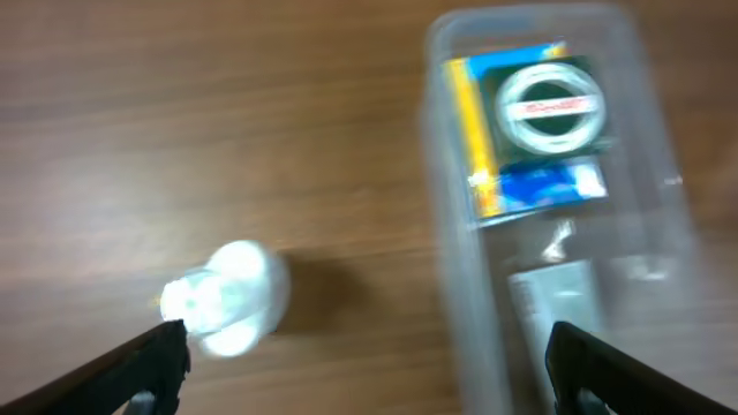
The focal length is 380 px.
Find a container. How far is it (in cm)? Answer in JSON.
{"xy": [453, 265], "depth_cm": 30.2}
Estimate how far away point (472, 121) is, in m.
0.245
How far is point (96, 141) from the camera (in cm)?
30.6
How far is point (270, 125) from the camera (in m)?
0.317
